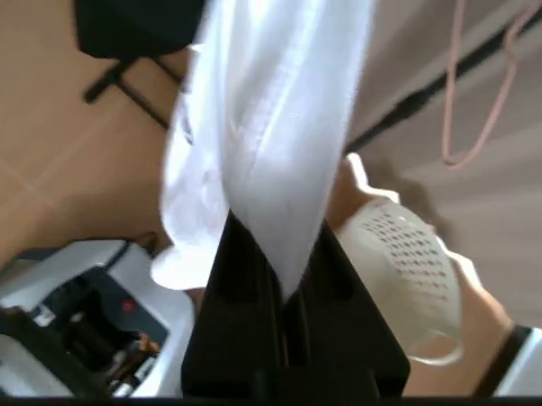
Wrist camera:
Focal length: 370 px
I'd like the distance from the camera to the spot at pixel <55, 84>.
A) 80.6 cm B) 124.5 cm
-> B
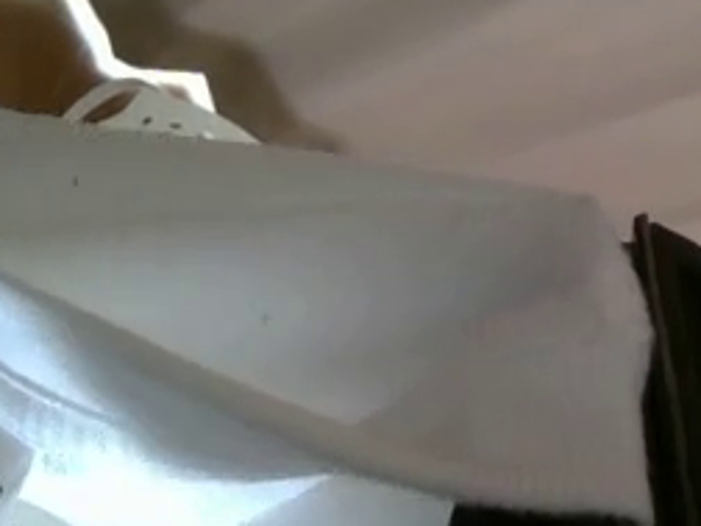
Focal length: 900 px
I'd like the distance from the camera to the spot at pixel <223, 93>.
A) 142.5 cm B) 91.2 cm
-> A
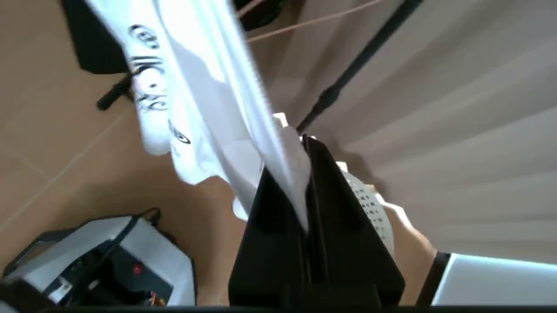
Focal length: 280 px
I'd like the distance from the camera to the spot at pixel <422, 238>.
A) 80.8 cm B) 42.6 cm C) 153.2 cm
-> C
